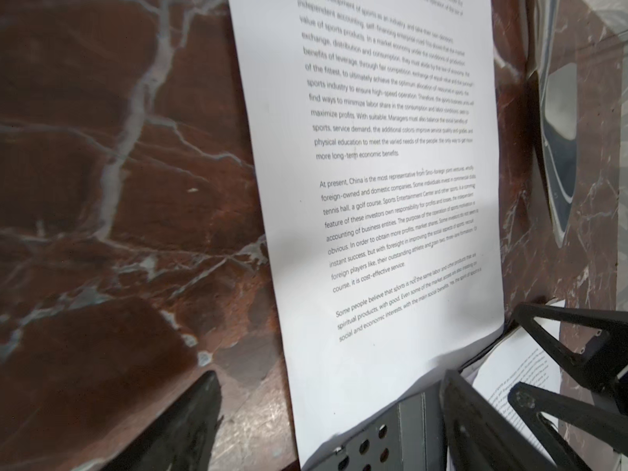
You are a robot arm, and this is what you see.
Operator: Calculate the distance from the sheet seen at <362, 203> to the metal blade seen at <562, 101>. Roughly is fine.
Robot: 252mm
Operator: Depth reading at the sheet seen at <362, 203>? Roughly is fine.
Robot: 144mm
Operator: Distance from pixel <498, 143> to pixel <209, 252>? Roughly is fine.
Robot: 234mm
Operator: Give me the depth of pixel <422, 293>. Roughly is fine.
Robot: 172mm
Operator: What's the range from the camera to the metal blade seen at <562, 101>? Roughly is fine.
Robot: 237mm
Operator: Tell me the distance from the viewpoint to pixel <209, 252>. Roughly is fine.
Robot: 109mm
